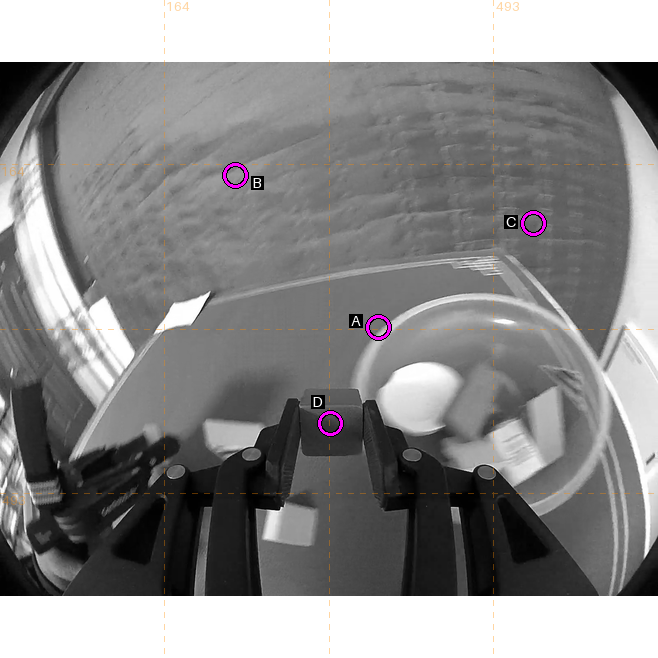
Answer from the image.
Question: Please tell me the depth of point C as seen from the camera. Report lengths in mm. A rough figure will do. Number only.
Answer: 338

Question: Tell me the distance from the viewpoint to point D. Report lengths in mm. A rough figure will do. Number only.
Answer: 111

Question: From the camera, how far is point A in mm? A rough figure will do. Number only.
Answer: 299

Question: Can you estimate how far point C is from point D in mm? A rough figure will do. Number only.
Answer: 535

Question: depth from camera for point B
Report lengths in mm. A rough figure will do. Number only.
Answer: 395

